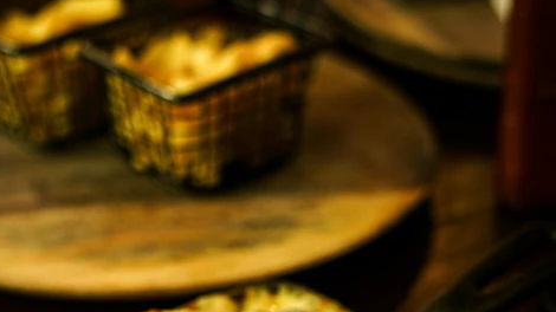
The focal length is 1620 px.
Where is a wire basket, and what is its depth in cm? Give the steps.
Position in the image: (215, 109)
Opposite edges: (109, 118), (308, 76)
Apparent size = √((308 - 109)² + (118 - 76)²) = 203 px
Real size ≈ 10.2 cm
Distance from the camera = focal length · real size / apparent size = 1620 · 10.2 / 203 = 81.4 cm
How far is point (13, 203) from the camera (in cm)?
84.0
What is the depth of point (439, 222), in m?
0.841
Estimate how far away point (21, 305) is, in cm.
77.6
